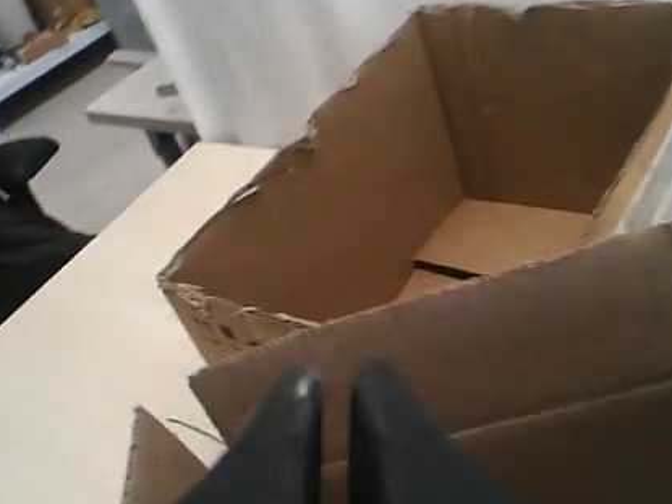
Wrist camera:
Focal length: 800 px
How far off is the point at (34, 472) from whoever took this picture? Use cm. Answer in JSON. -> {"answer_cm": 62.5}
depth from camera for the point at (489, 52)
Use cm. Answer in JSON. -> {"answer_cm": 59.6}
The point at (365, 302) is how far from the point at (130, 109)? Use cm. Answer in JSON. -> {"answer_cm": 62.3}
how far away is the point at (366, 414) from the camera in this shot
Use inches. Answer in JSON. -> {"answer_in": 3.9}
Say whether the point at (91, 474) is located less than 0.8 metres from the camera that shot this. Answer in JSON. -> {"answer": true}
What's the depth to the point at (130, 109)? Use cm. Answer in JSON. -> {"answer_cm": 110.3}
